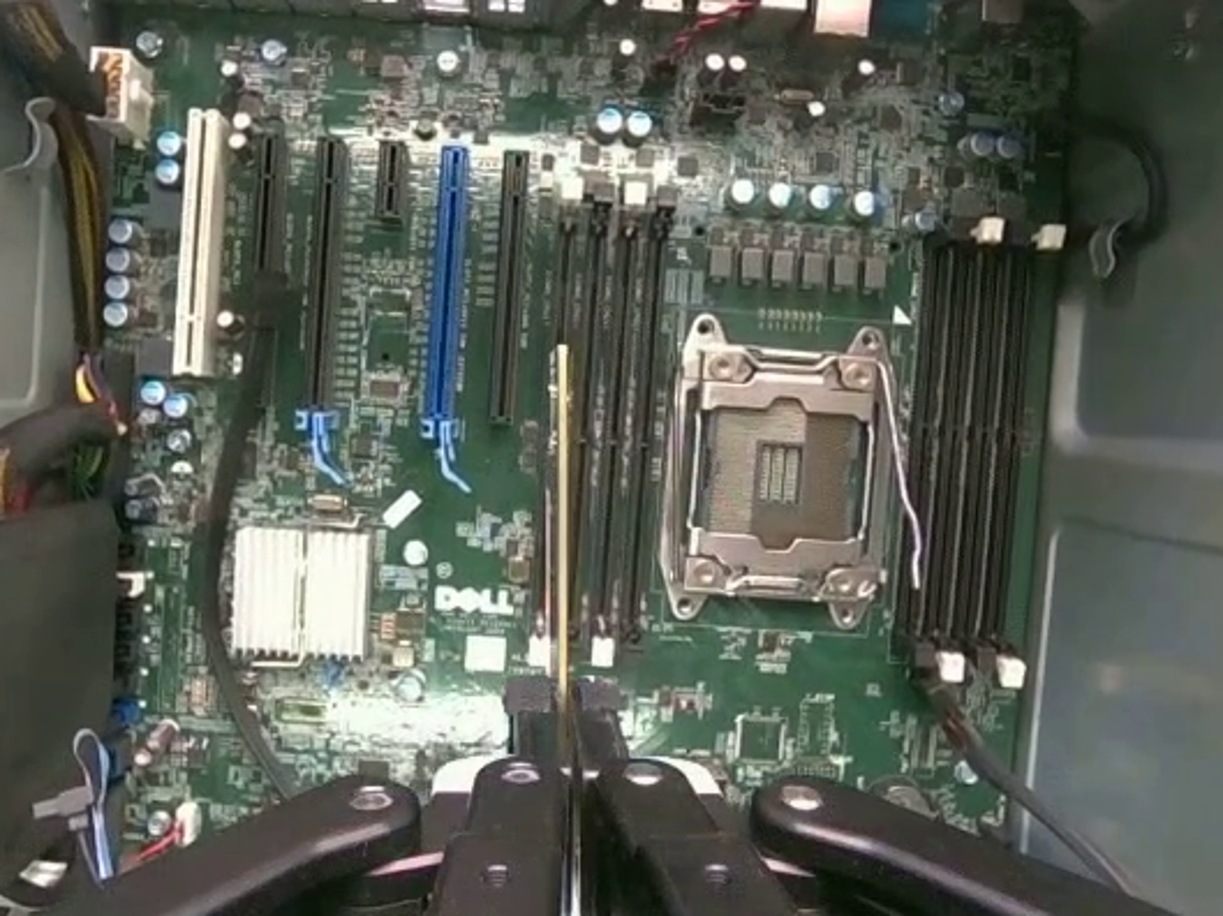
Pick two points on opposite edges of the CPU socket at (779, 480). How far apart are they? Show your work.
Physical size ≈ 8.3 cm
Endpoints: (770, 597), (789, 353)
Apparent size = √((789 − 770)² + (597 − 353)²) = 245 px
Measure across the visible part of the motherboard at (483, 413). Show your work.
Physical size ≈ 30.7 cm
Endpoints: (136, 417), (1042, 409)
Apparent size = √((1042 − 136)² + (417 − 409)²) = 906 px
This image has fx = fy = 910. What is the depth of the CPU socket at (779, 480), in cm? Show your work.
Depth = focal length × physical size ÷ apparent size = 910 × 8.3 ÷ 245 = 30.8 cm
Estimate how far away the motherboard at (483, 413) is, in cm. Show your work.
Depth = focal length × physical size ÷ apparent size = 910 × 30.7 ÷ 906 = 30.8 cm
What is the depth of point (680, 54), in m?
0.300
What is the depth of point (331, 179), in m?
0.299
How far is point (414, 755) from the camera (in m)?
0.315
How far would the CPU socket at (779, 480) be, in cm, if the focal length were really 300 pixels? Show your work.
Depth = focal length × physical size ÷ apparent size = 300 × 8.3 ÷ 245 = 10.2 cm
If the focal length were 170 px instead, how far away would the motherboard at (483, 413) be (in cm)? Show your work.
Depth = focal length × physical size ÷ apparent size = 170 × 30.7 ÷ 906 = 5.8 cm
